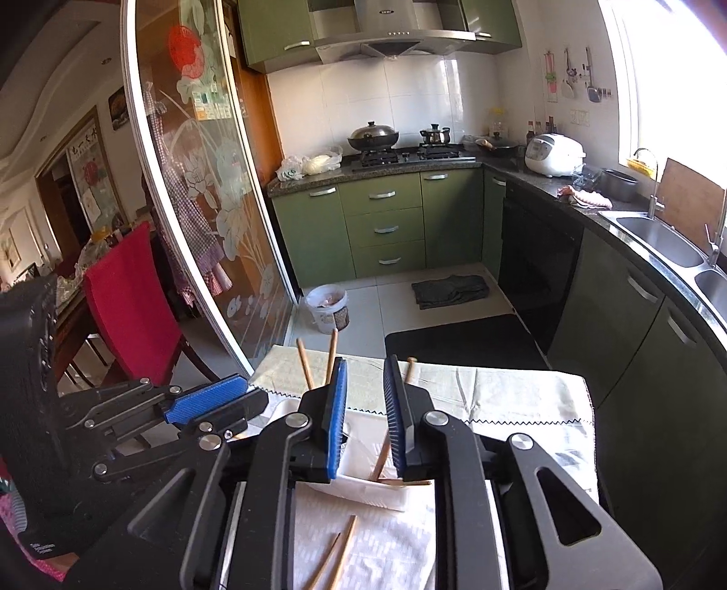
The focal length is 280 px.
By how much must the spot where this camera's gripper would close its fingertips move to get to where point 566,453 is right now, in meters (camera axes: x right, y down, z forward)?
(0.286, 0.179, 0.137)

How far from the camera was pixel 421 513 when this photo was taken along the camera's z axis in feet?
0.862

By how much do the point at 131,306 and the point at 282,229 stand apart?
104.3 cm

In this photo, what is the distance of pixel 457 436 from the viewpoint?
0.232 feet

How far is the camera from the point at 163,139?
60.2 cm

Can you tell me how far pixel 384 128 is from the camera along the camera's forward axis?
1.476 metres

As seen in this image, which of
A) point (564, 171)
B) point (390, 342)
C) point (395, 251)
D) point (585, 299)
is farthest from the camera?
point (395, 251)

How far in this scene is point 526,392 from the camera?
0.366m

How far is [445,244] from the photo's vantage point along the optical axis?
1.727 metres

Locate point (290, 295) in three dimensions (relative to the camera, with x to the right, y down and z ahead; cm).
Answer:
(-46.0, -2.9, 179.1)

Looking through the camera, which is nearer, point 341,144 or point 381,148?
point 381,148

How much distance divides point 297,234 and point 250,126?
0.762 metres

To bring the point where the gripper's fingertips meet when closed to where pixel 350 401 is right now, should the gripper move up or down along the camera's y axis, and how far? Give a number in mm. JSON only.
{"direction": "down", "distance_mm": 124}

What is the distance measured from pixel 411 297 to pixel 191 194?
138.5cm

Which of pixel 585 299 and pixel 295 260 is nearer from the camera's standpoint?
pixel 585 299

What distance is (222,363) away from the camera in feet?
5.057

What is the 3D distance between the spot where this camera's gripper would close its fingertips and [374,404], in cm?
30.8

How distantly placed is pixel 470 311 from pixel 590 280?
864 mm

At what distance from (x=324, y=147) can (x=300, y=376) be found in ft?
5.956

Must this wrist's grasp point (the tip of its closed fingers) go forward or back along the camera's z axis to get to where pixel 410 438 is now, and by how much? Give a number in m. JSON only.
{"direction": "back", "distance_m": 0.054}

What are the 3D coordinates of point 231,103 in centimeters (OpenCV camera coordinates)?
(-65.8, -99.7, 105.1)

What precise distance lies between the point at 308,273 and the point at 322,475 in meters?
1.823

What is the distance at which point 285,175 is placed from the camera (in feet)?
5.283

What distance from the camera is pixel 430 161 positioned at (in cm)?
143.7

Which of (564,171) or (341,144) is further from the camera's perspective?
(341,144)

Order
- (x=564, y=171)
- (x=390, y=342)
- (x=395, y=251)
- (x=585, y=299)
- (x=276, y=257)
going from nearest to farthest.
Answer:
(x=585, y=299) → (x=564, y=171) → (x=390, y=342) → (x=276, y=257) → (x=395, y=251)

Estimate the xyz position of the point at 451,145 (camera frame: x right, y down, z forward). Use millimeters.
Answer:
(623, -1056, 1644)
